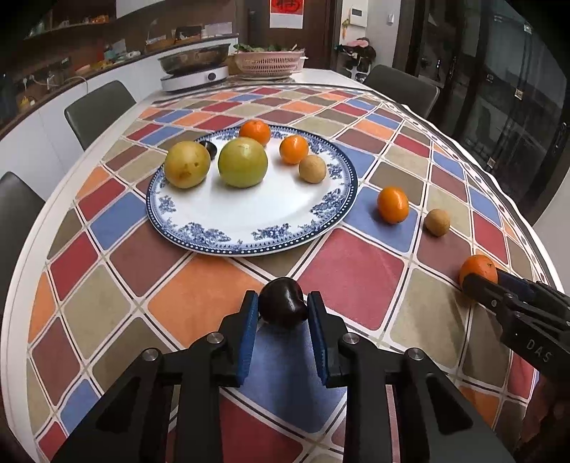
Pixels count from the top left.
Report the depth value at the surface at (405,299). Roughly is fine. Say it as you would aloud.
Answer:
one hundred forty millimetres
How far is the surface at (362,67) from where the picture was taken? Roughly is fine. Say it as you would aloud.
Answer:
one thousand four hundred forty-five millimetres
The surface at (351,116) vs the surface at (315,280), which is nearer the lens?
Answer:
the surface at (315,280)
Work out how far the surface at (148,331) is from the camera's viewpoint. Roughly is fine. Say it as you would aloud.
Answer:
one hundred twenty-one millimetres
Which sits in front relative to the camera, the surface at (259,185) or the surface at (135,322)?
Answer:
the surface at (135,322)
Distance of the surface at (351,116) relative to the surface at (362,67)? Roughly is fine. Say it as you would aloud.
Answer:
one thousand eight hundred forty-one millimetres
